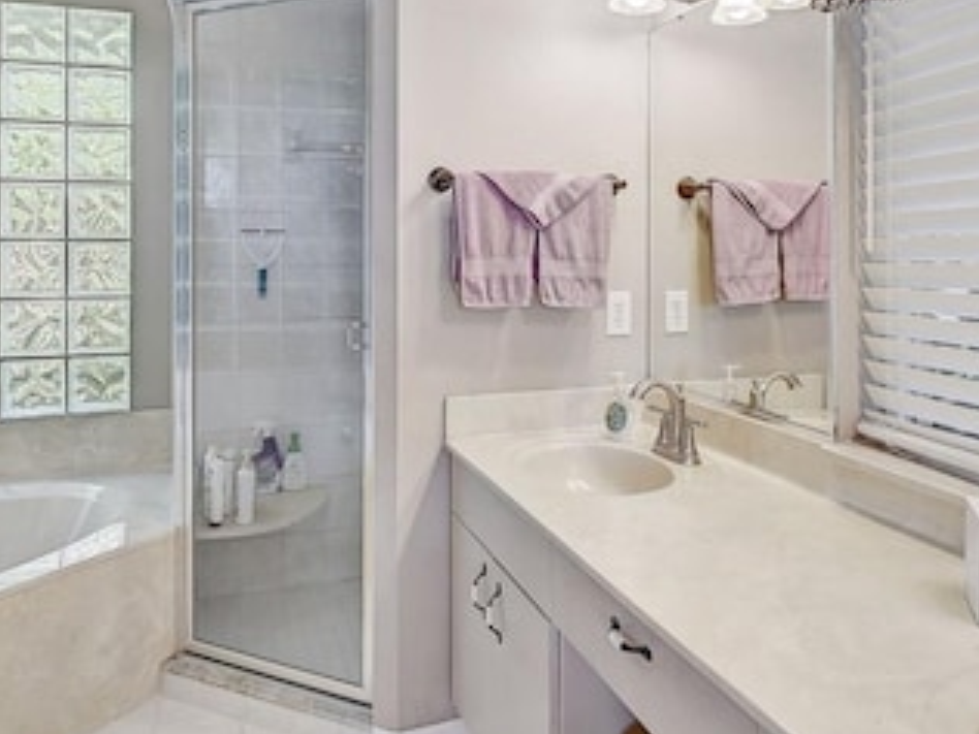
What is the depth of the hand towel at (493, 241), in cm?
212.7
